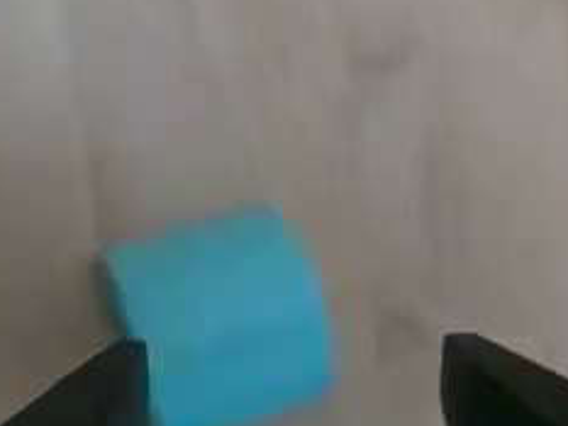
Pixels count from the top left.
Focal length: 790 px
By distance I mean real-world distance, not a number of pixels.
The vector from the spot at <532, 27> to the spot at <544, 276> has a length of 5 centimetres.
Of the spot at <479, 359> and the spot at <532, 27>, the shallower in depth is the spot at <479, 359>.
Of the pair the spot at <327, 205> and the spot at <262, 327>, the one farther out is the spot at <327, 205>.
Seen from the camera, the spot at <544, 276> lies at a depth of 16 centimetres.
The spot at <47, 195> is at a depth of 13 centimetres.
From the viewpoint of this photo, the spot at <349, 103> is 14 centimetres away.
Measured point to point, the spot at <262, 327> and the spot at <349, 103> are 5 centimetres apart.
